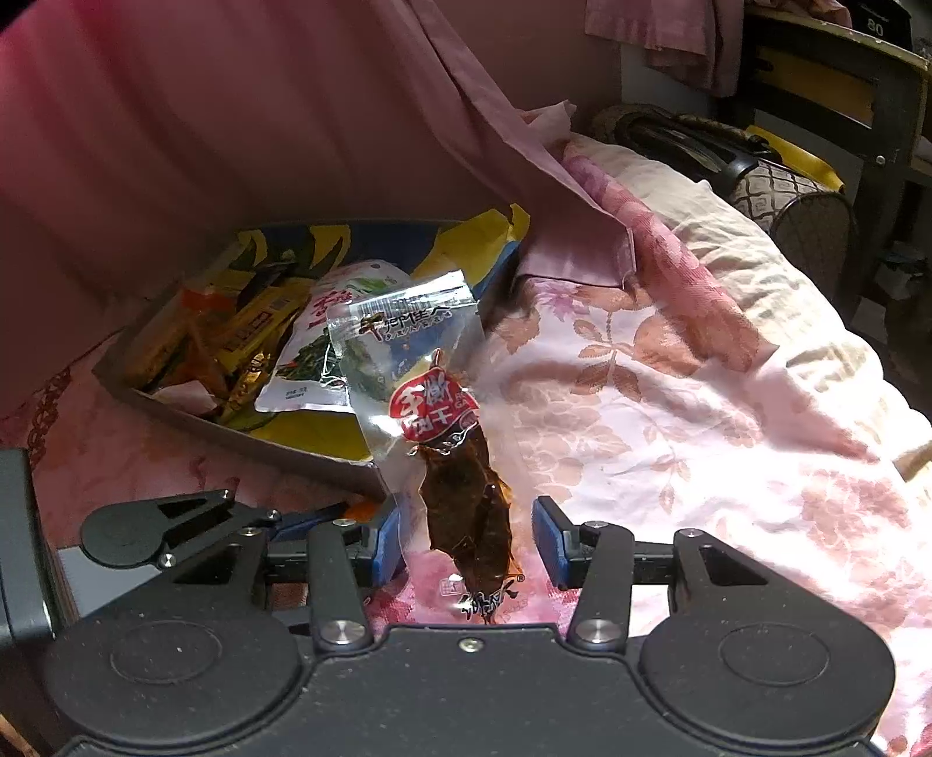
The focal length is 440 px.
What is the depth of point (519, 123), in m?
0.334
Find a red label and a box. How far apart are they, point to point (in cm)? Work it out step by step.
Red label: pixel (429, 406), depth: about 13.0 cm
Box: pixel (480, 246), depth: about 35.7 cm
Offset across the image: about 13.6 cm
Depth offset = 35.7 - 13.0 = 22.7 cm
Distance = sqrt(offset across the image^2 + depth offset^2) = sqrt(13.6^2 + 22.7^2) = 26.5 cm
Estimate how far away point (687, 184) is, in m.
0.297
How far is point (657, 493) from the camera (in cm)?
22.0
